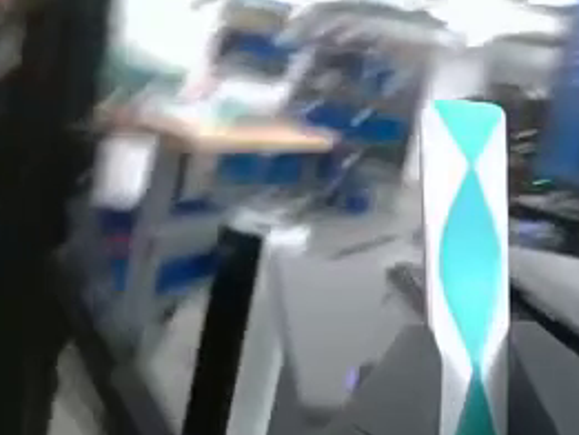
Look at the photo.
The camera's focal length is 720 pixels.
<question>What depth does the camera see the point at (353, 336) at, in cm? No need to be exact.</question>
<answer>82 cm</answer>
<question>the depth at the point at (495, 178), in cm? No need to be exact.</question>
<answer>10 cm</answer>
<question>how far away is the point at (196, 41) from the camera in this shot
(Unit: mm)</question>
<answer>3645 mm</answer>
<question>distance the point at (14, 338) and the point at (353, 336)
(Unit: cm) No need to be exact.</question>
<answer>52 cm</answer>
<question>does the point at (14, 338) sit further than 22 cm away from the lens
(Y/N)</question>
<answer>Y</answer>
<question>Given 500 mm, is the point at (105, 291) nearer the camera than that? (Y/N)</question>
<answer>Y</answer>
